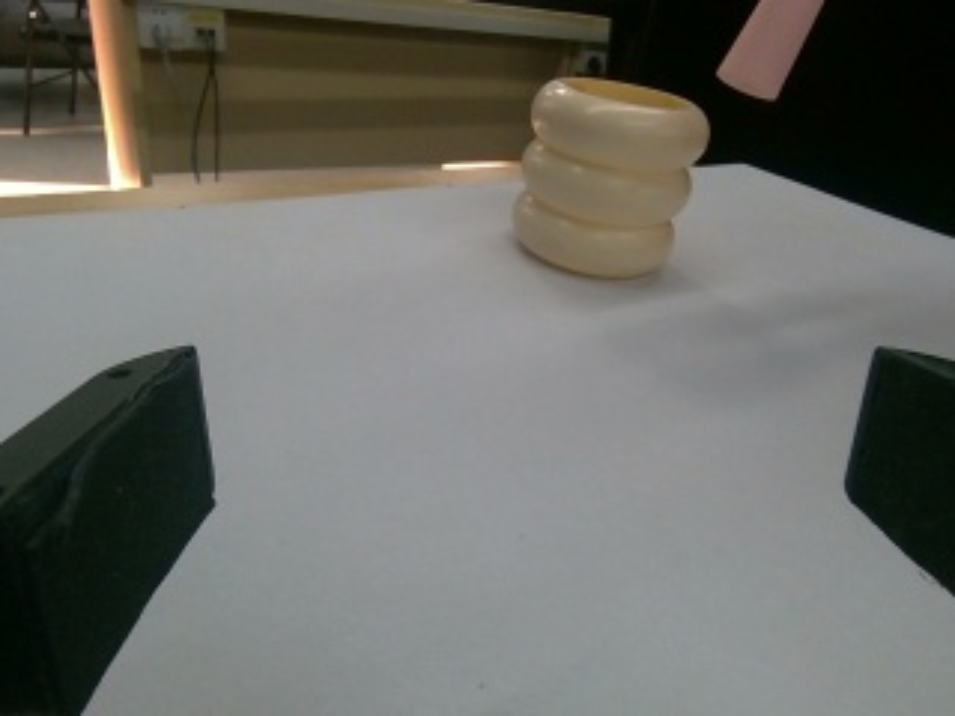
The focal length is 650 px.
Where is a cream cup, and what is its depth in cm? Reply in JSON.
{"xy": [628, 126], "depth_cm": 34.8}
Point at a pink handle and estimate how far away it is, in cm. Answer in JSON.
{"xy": [765, 52], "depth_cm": 30.3}
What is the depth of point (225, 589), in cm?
17.9
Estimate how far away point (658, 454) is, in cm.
25.6
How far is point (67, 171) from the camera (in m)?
2.330
